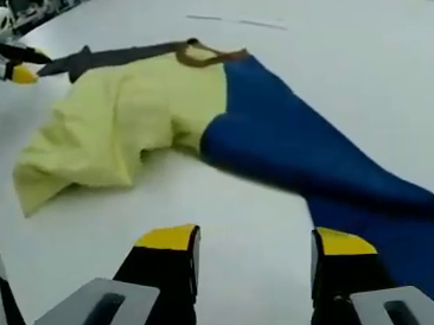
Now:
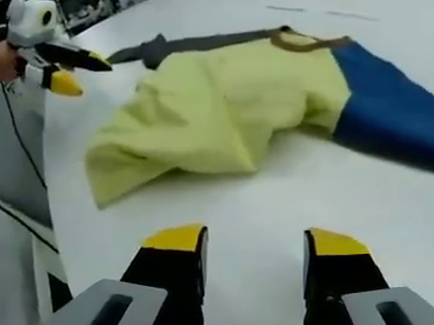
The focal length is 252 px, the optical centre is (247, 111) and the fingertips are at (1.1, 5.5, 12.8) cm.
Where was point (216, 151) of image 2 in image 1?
[100, 168]
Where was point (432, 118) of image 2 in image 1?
[300, 136]
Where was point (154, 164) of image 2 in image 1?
[57, 179]
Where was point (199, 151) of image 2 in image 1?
[88, 168]
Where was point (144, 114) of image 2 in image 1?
[52, 135]
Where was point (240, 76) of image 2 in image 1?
[134, 95]
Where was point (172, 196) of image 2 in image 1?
[74, 207]
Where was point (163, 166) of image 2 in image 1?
[64, 181]
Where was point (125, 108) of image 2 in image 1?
[40, 130]
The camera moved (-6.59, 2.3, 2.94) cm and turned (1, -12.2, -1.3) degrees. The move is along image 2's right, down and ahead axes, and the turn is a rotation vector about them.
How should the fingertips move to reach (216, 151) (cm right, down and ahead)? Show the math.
In image 1: (100, 168)
Lens distortion: too large to triangulate
Depth by eye ~ 18.9 cm
Right of the camera = (x - centre x) * depth / focal length = (216 - 247) * 18.9 / 252 = -2.3 cm
Down from the camera = (y - centre y) * depth / focal length = (151 - 111) * 18.9 / 252 = 3.0 cm
From the fingertips = (right, down, depth) - fingertips = (-2.3, 3.0, 18.9) - (1.1, 5.5, 12.8) = (-3.4, -2.5, 6.1) cm
Between the fingers? no
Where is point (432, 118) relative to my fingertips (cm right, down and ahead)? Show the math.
In image 1: (300, 136)
Lens distortion: too large to triangulate
Depth by eye ~ 17.9 cm
Right of the camera ~ 16.3 cm
Down from the camera ~ 0.6 cm
From the fingertips = (right, down, depth) - fingertips = (16.3, 0.6, 17.9) - (1.1, 5.5, 12.8) = (15.2, -4.9, 5.1) cm
Between the fingers? no
